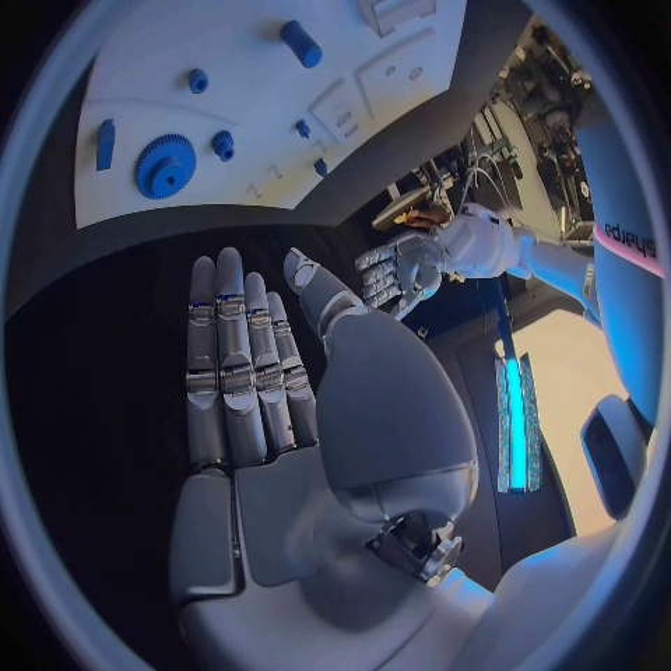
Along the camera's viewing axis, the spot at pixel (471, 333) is 220cm out.
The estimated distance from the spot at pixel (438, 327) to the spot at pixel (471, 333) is 53cm.
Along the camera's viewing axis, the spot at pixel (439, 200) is 122cm out.
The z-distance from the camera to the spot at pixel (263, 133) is 17cm.
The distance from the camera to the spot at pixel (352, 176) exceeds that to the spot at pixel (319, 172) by 14cm.
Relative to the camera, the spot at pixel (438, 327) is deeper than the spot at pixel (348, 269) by 99cm.
